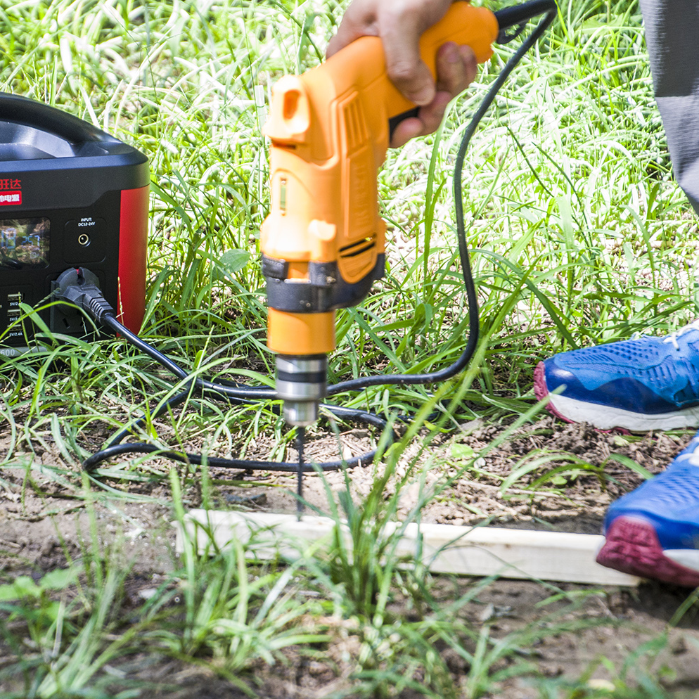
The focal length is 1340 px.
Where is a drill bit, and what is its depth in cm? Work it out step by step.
Location: (300, 471)
Edges: (299, 520), (301, 426)
Size in pixels = sqrt((301 - 299)^2 + (520 - 426)^2) = 94 px
Physical size ≈ 6.6 cm
Depth = focal length * physical size / size in pixels = 1340 * 6.6 / 94 = 94.1 cm
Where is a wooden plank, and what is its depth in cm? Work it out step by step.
Location: (410, 541)
Edges: (176, 528), (638, 579)
Size in pixels = sqrt((638 - 176)^2 + (579 - 528)^2) = 465 px
Physical size ≈ 30.5 cm
Depth = focal length * physical size / size in pixels = 1340 * 30.5 / 465 = 87.9 cm
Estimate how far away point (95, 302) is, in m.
1.125
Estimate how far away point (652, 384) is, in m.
1.068
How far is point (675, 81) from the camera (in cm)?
104.5
